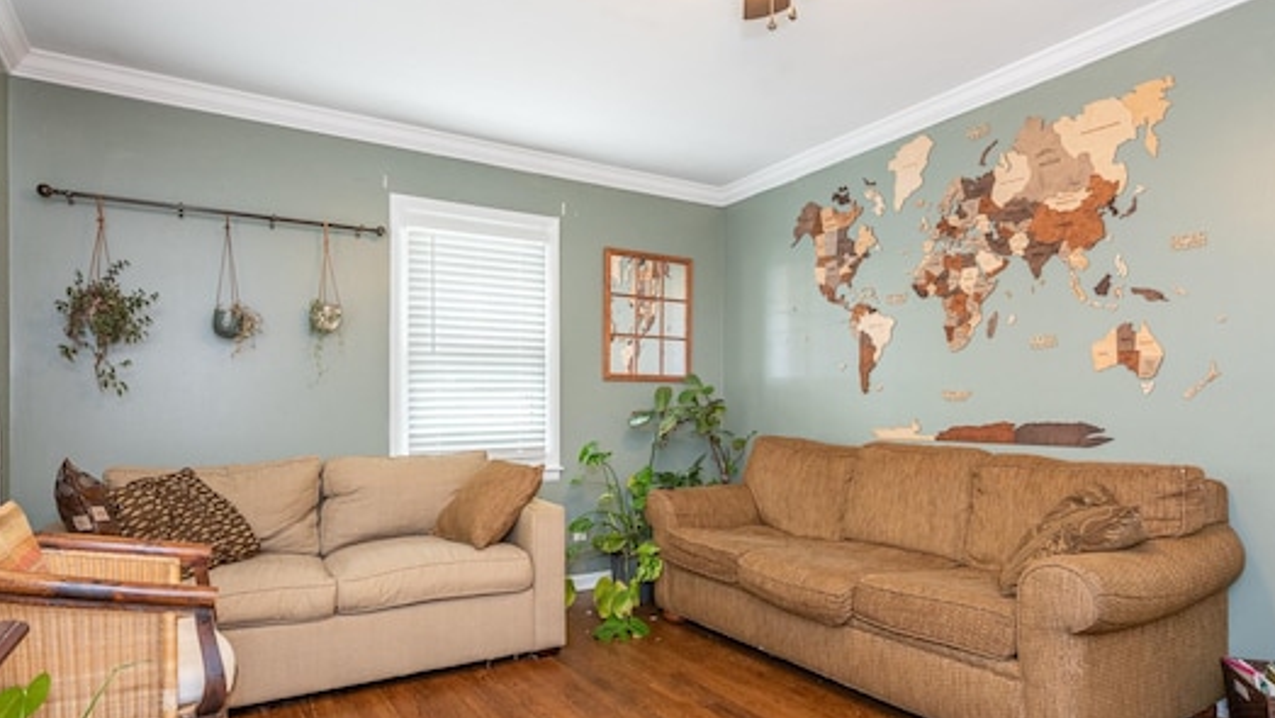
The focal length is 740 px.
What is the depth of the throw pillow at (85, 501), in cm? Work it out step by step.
Edge pixels: (68, 459), (68, 532)
Actual span ≈ 26.3 cm
Span in the image = 532 - 459 = 73 px
Distance from the camera = focal length * actual span / span in the image = 740 * 26.3 / 73 = 266.6 cm
